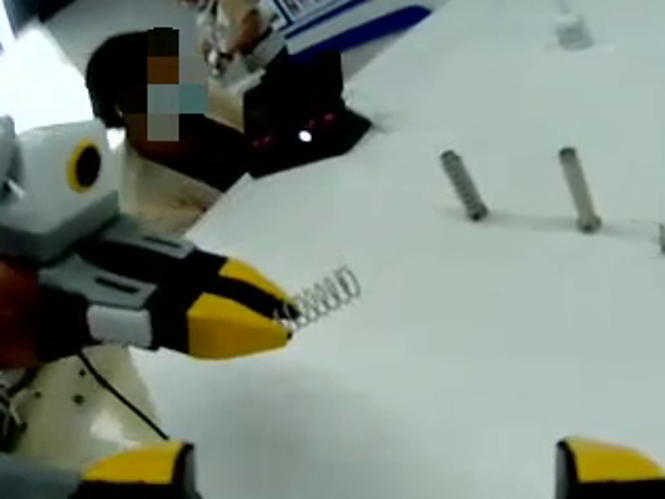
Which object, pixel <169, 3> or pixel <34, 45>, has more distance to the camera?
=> Pixel <169, 3> is more distant.
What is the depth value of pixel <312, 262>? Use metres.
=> Looks like 0.41m.
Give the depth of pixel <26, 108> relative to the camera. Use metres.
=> 3.29m, roughly.
